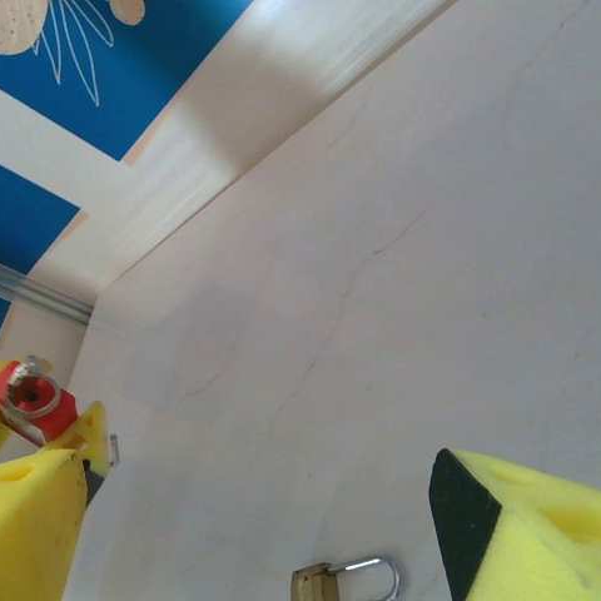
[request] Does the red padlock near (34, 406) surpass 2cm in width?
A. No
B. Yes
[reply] B. Yes
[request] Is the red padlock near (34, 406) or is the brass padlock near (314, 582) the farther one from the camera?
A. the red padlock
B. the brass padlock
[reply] B. the brass padlock
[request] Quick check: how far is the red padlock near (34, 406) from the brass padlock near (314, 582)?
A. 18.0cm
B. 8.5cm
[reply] A. 18.0cm
